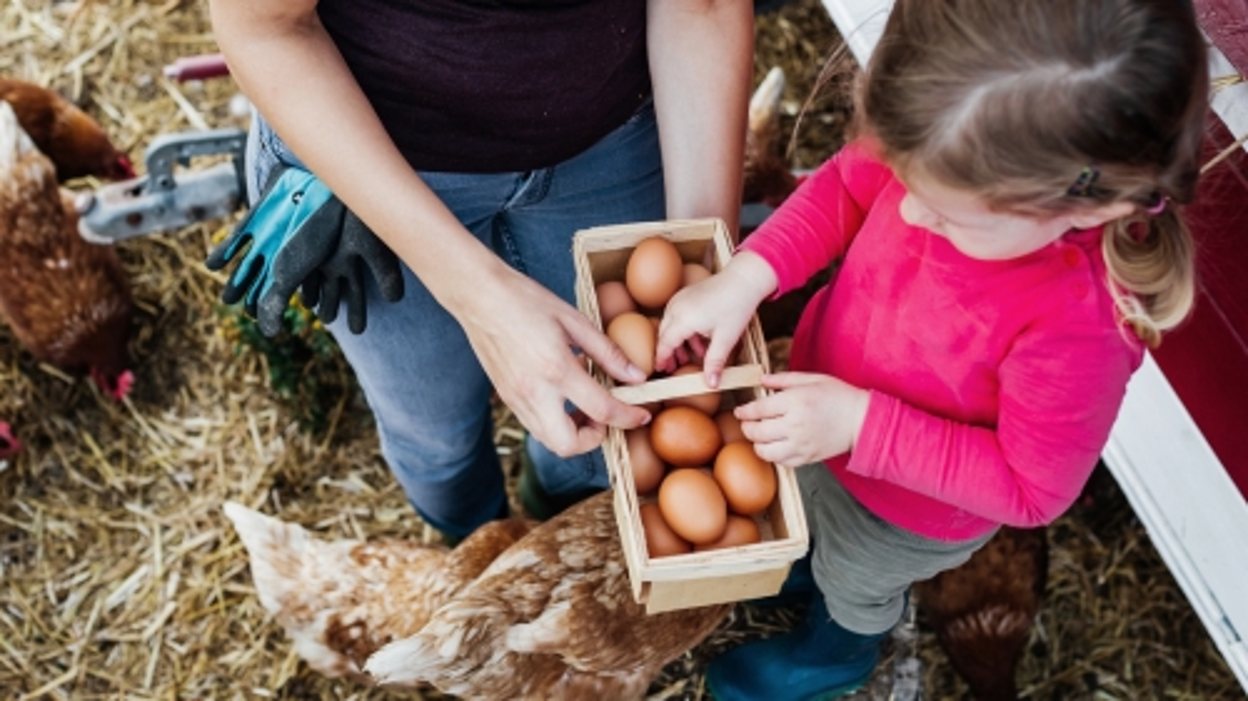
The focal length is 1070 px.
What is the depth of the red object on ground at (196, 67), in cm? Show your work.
Edges: (162, 73), (226, 64)
Actual span ~ 15.5 cm
Span in pixels = sqrt((226 - 162)**2 + (73 - 64)**2) = 65 px
Distance from the camera = focal length * actual span / span in pixels = 1070 * 15.5 / 65 = 255.2 cm
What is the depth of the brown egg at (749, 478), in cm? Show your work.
Edges: (744, 441), (744, 515)
Actual span ~ 7.9 cm
Span in pixels = 515 - 441 = 74 px
Distance from the camera = focal length * actual span / span in pixels = 1070 * 7.9 / 74 = 114.2 cm
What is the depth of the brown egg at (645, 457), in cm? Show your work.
Edges: (637, 428), (652, 492)
Actual span ~ 7.4 cm
Span in pixels = sqrt((652 - 637)**2 + (492 - 428)**2) = 66 px
Distance from the camera = focal length * actual span / span in pixels = 1070 * 7.4 / 66 = 120.0 cm
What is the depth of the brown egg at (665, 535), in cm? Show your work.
Edges: (653, 502), (665, 557)
Actual span ~ 5.9 cm
Span in pixels = sqrt((665 - 653)**2 + (557 - 502)**2) = 56 px
Distance from the camera = focal length * actual span / span in pixels = 1070 * 5.9 / 56 = 112.7 cm
